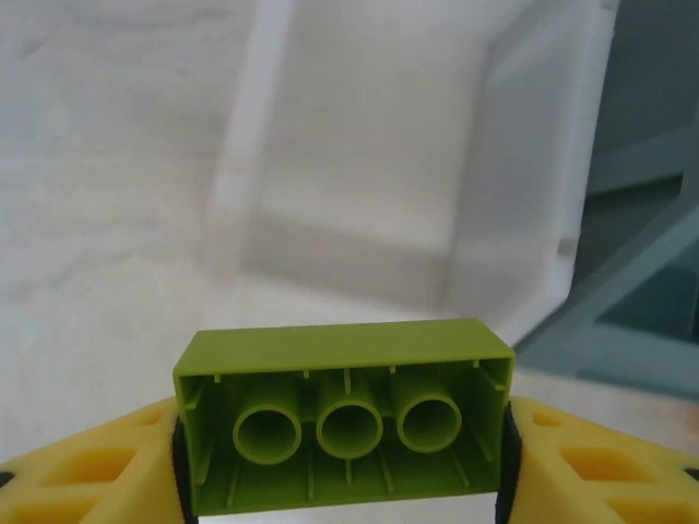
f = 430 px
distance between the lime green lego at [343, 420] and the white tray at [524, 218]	0.11 m.
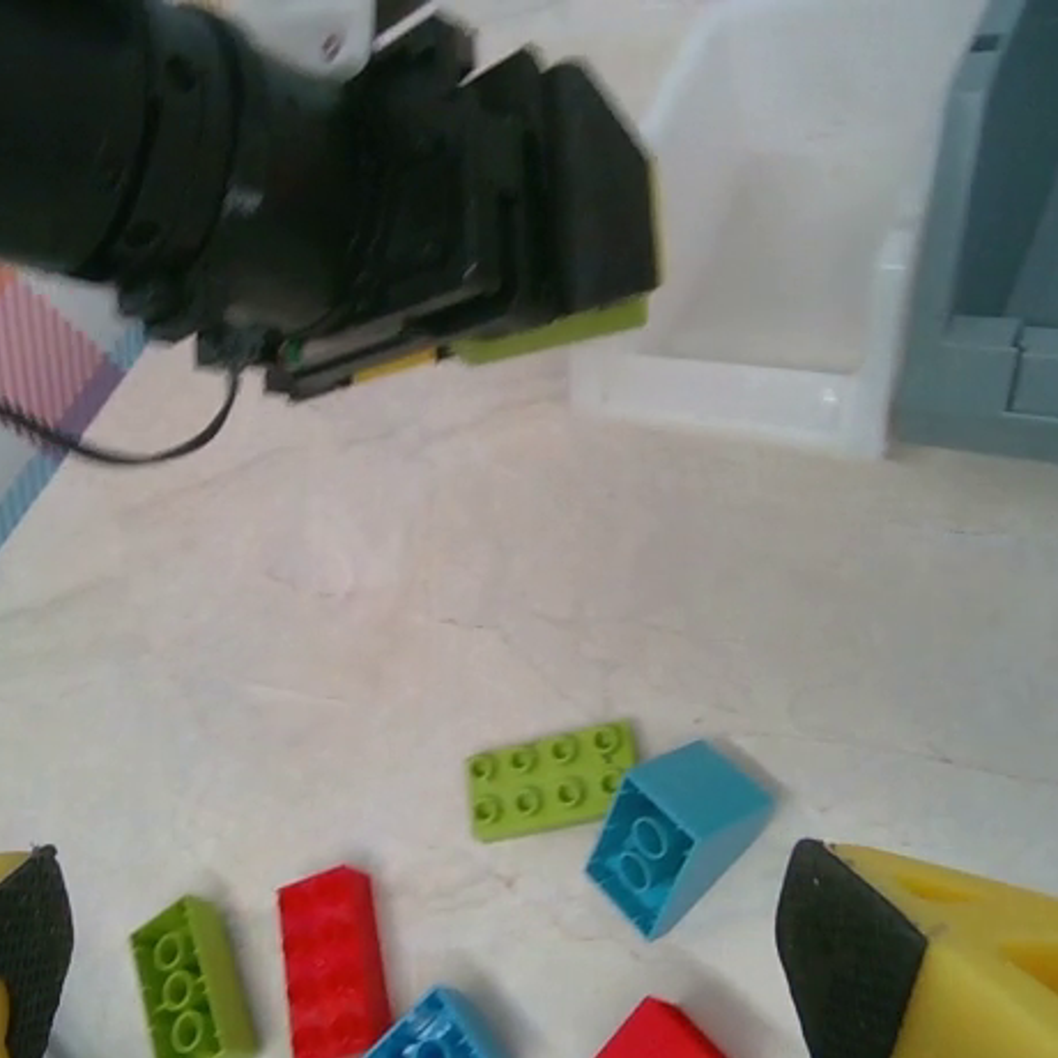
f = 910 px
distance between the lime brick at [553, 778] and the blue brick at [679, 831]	0.06 m.
